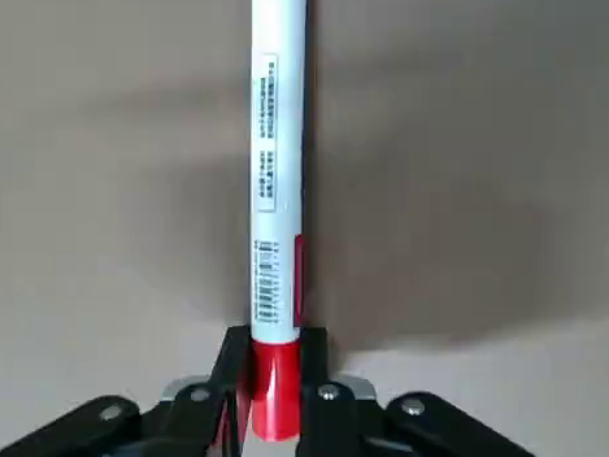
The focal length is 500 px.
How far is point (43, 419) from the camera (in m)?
0.180
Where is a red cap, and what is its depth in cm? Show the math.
Pixel: (274, 361)
Edges: (275, 344), (275, 440)
Apparent span = 440 − 344 = 96 px
Physical span ≈ 2.8 cm
Distance = focal length × physical span ÷ apparent span = 500 × 2.8 ÷ 96 = 14.6 cm
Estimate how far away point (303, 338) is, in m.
0.147
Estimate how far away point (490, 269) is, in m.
0.145
